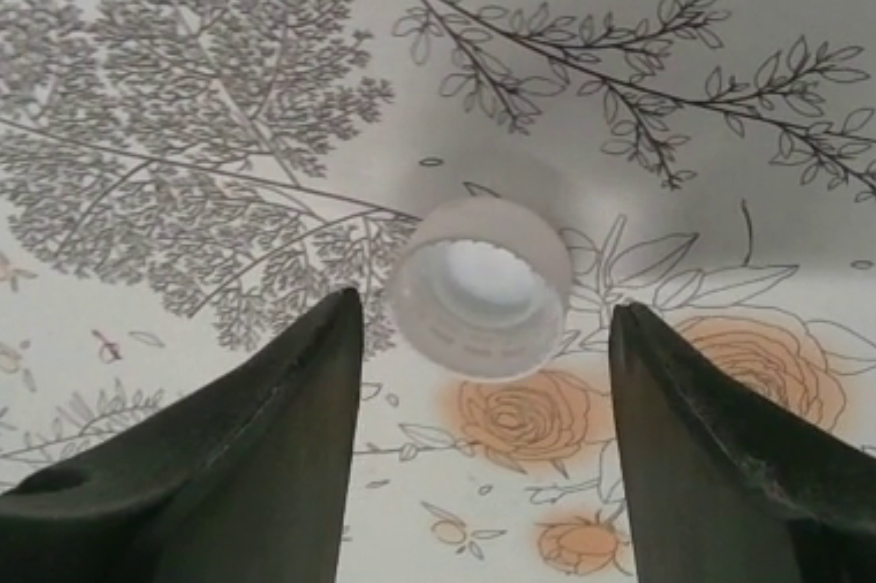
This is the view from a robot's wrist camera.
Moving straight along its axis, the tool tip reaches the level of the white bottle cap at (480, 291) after 0.7 cm.
